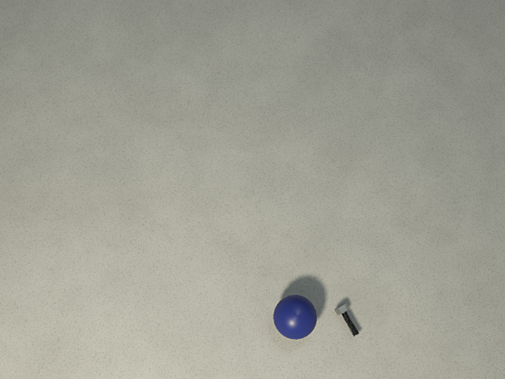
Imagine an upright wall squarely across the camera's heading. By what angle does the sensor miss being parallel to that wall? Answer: approximately 74 deg
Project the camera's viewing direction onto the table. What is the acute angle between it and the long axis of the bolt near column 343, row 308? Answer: approximately 32 deg
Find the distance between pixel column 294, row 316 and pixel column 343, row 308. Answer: approximately 6 centimetres
